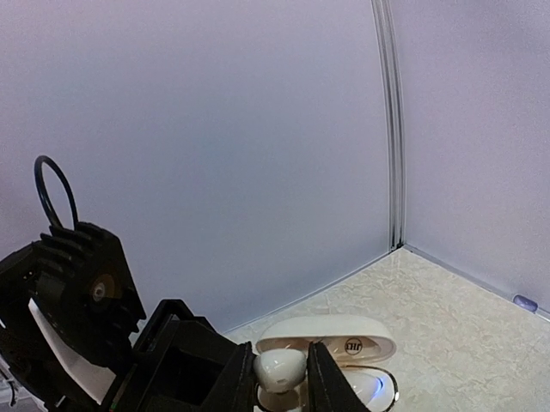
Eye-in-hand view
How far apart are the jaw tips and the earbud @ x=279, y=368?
5 millimeters.
